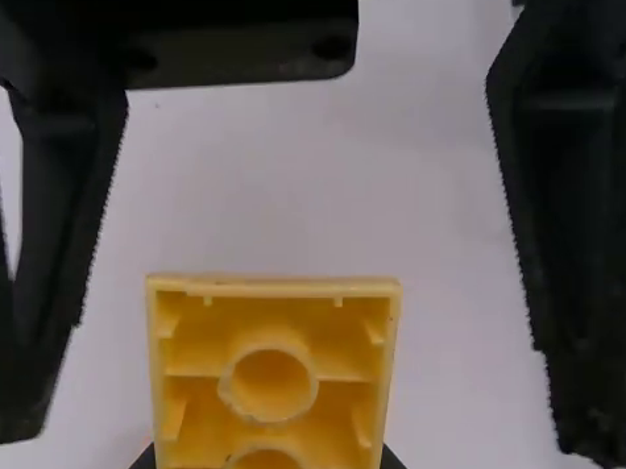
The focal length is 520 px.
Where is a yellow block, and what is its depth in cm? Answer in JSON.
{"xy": [273, 368], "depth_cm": 7.4}
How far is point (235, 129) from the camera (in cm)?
36.9
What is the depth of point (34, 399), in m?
0.075
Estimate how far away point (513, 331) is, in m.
0.323
